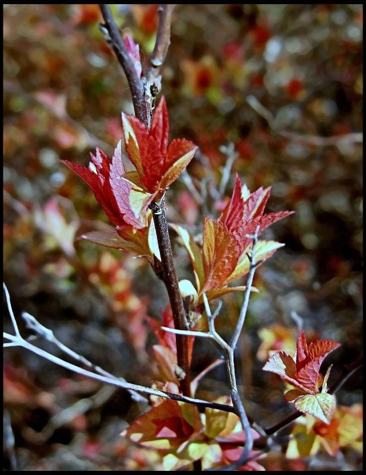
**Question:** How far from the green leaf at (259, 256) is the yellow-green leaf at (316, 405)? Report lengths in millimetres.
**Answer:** ~52 mm

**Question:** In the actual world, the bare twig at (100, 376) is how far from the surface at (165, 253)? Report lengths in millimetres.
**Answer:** ~47 mm

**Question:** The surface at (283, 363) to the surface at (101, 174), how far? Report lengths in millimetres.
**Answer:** ~88 mm

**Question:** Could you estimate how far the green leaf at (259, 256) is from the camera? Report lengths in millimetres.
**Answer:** ~218 mm

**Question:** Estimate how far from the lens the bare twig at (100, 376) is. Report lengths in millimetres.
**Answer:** ~212 mm

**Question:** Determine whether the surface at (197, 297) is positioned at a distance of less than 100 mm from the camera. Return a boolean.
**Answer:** false

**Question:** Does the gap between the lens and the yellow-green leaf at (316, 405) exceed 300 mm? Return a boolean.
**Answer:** false

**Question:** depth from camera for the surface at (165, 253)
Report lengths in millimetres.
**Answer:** ~207 mm

